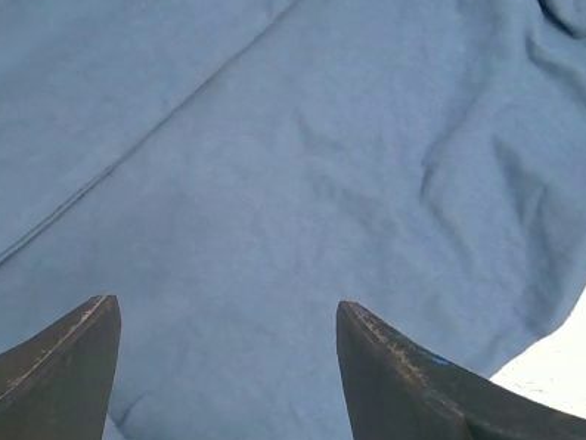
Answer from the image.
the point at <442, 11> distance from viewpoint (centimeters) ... 27.3
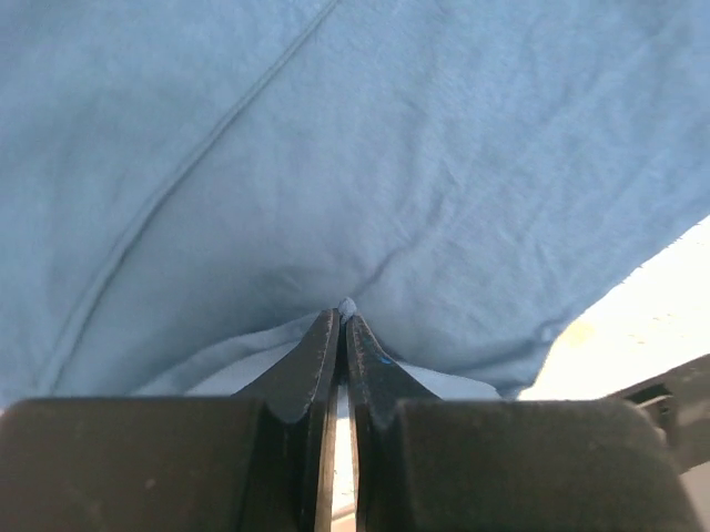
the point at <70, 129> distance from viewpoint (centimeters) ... 16.2
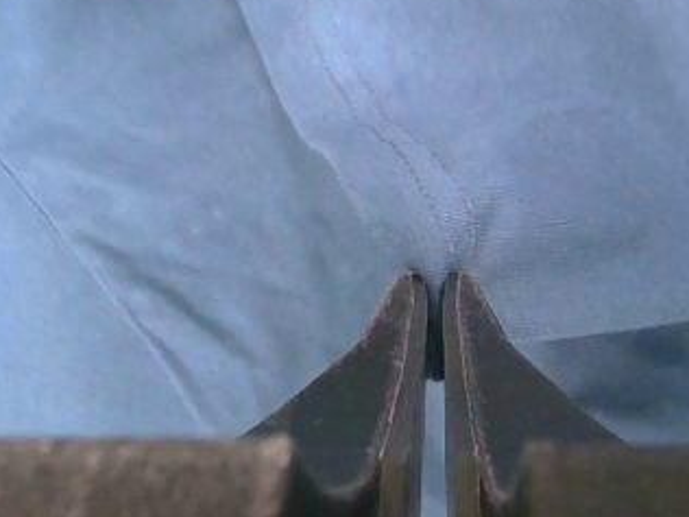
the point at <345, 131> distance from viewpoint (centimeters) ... 20.5
